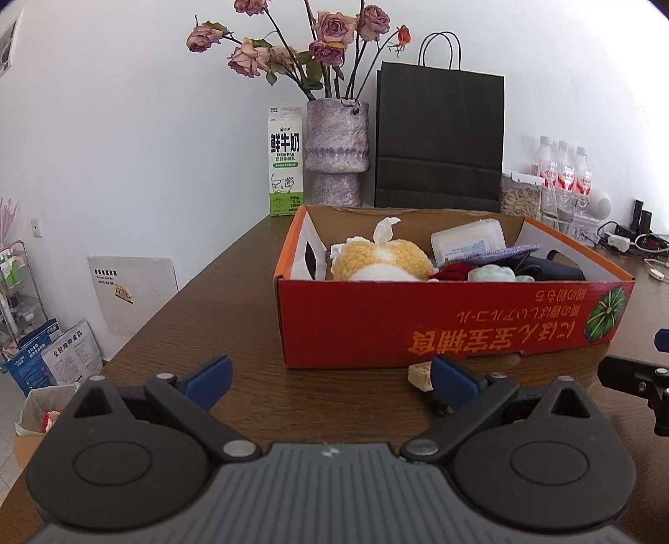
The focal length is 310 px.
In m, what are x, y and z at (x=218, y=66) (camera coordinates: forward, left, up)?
(0.604, 0.280, 0.528)

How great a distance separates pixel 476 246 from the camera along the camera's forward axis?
1.024ft

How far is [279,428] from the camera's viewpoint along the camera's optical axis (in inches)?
6.66

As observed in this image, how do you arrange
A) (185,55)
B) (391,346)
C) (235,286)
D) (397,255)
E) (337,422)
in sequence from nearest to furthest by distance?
(337,422), (391,346), (397,255), (235,286), (185,55)

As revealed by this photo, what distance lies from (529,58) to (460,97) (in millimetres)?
293

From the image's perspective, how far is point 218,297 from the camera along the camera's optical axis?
1.038 feet

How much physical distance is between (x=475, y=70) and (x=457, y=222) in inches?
18.00

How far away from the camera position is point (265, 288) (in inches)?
13.21

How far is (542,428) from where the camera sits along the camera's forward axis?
0.186 ft

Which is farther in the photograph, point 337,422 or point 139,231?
point 139,231

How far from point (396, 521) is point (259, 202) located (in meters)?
0.765

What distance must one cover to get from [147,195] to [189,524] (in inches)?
36.96

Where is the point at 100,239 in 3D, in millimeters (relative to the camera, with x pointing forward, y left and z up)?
(851, 792, 138)

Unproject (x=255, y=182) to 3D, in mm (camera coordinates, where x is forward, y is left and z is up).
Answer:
(723, 187, 238)

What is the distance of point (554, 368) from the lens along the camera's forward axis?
0.658ft

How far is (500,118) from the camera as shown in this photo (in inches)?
18.98

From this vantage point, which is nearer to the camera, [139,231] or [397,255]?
[397,255]

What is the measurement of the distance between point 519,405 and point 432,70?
24.67 inches

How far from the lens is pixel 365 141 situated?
1.888 feet

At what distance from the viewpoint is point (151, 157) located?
2.362ft

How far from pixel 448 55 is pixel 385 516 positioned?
2.536ft

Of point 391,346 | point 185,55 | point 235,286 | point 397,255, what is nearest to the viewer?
point 391,346
